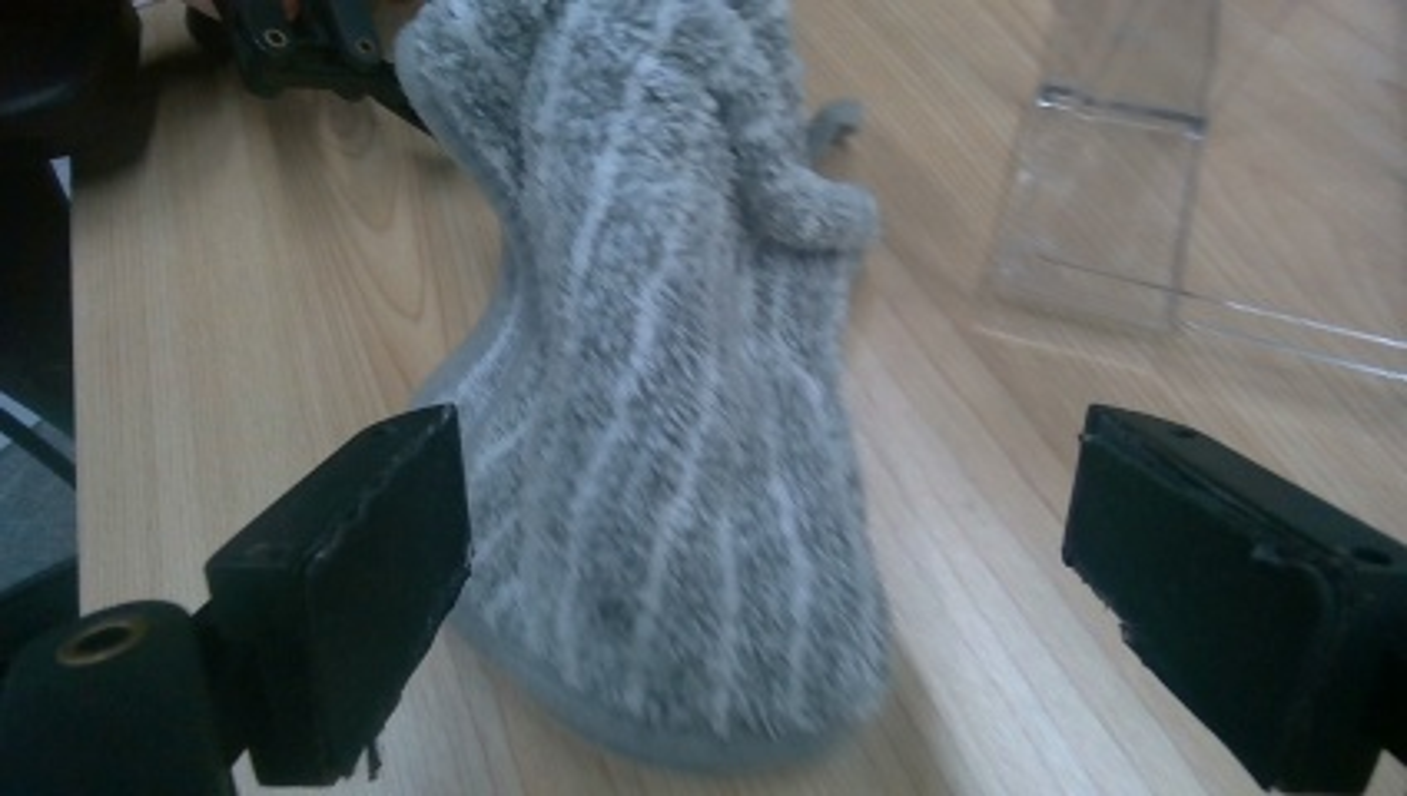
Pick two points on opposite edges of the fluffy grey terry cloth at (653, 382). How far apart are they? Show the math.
Actual size ≈ 10.6 cm
Endpoints: (423, 390), (838, 376)
Apparent size = √((838 − 423)² + (390 − 376)²) = 415 px
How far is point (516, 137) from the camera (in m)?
0.156
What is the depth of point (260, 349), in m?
0.209
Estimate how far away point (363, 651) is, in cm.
6.9
